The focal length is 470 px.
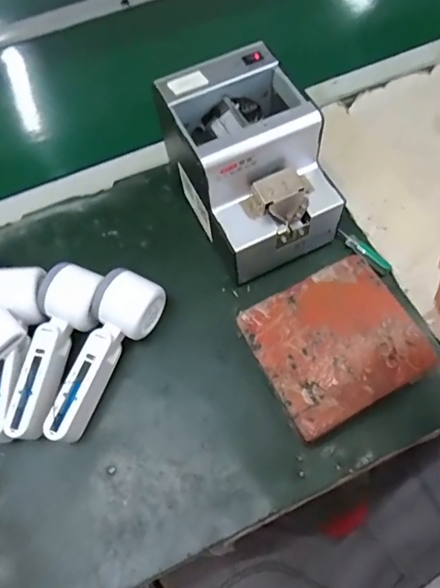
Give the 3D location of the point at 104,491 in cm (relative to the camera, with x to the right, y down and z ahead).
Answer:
(-10.4, 17.8, 44.6)

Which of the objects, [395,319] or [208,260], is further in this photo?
[208,260]

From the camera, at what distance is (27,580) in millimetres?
417

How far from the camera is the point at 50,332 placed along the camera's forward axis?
18.27 inches

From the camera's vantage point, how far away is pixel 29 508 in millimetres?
446

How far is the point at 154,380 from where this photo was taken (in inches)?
19.02

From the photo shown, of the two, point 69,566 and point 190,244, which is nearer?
point 69,566

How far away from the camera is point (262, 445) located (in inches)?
17.76

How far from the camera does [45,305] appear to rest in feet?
1.572

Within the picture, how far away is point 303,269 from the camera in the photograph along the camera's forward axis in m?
0.521

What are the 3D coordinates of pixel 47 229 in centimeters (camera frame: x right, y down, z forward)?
(-20.5, -7.7, 56.1)

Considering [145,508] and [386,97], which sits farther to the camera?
[386,97]

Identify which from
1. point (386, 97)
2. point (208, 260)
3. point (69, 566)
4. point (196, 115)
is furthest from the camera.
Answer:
point (386, 97)

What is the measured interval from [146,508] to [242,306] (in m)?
0.211

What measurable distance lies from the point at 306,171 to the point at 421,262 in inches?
6.50

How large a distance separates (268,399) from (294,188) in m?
0.206

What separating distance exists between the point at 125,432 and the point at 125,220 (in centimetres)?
23.9

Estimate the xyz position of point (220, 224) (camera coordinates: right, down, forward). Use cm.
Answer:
(0.1, -6.9, 46.2)

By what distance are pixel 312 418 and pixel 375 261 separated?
0.193 m

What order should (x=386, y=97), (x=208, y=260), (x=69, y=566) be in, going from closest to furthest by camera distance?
(x=69, y=566) < (x=208, y=260) < (x=386, y=97)

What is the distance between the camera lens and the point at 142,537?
430mm

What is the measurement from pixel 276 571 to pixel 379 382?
25.1 centimetres

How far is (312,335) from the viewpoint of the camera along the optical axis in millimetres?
447
